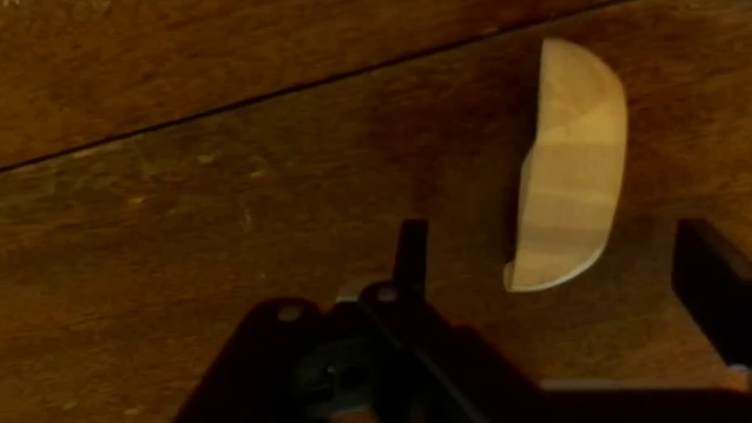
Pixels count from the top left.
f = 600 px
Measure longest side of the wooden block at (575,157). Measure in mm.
61 mm.
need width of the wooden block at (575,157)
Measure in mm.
25 mm.
